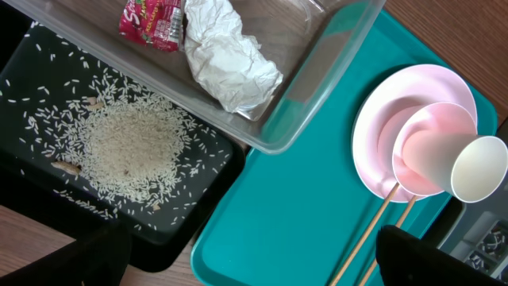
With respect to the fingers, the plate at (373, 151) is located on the right.
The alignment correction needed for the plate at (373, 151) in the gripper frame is 0.157m to the right and 0.086m down.
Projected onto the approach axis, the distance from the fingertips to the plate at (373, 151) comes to 0.230m.
